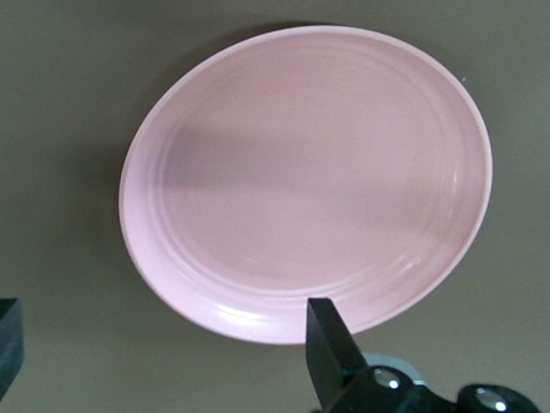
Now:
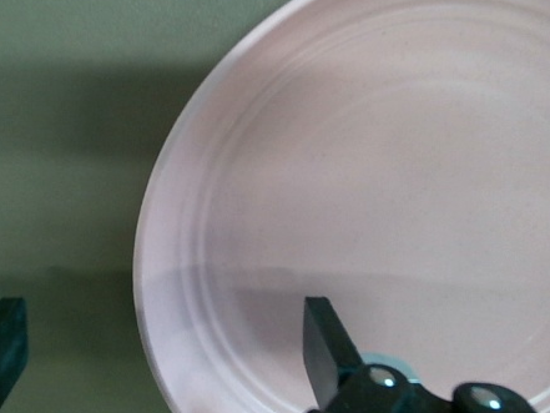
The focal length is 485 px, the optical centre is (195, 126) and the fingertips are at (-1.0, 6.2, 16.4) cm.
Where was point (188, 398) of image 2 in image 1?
[152, 270]
